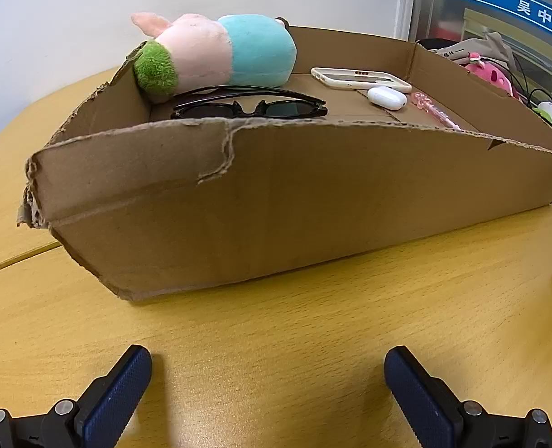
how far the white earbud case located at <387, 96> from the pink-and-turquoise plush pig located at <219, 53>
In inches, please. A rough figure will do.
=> 8 inches
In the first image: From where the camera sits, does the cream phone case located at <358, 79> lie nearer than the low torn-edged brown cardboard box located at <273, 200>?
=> no
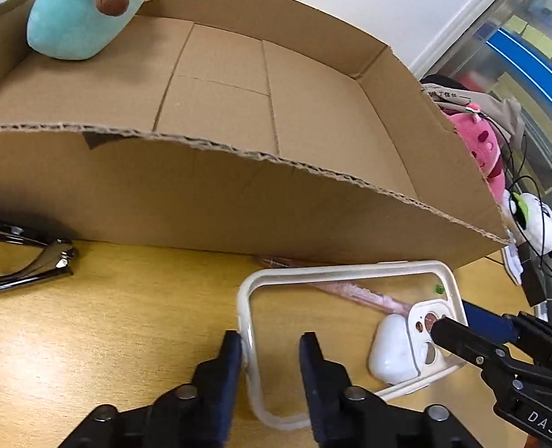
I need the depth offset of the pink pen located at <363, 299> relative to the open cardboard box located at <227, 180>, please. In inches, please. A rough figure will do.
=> 3 inches
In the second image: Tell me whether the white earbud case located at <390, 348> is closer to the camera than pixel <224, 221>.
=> no
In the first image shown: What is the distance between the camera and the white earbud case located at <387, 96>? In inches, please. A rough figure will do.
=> 11 inches
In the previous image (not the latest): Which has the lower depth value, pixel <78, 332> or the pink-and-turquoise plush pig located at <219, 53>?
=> pixel <78, 332>
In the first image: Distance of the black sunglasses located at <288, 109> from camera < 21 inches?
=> yes
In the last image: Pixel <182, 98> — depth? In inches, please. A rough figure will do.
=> 8 inches
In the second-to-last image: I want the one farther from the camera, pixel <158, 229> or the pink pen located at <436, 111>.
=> the pink pen located at <436, 111>
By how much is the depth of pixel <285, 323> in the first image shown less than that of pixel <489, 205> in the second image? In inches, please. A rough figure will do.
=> 3 inches
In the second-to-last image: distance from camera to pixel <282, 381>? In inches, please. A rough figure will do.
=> 4 inches
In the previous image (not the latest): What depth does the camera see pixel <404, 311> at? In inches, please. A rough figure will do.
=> 5 inches
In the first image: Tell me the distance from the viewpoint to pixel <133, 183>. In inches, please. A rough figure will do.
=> 3 inches
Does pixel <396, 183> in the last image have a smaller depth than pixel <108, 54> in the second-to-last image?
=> yes
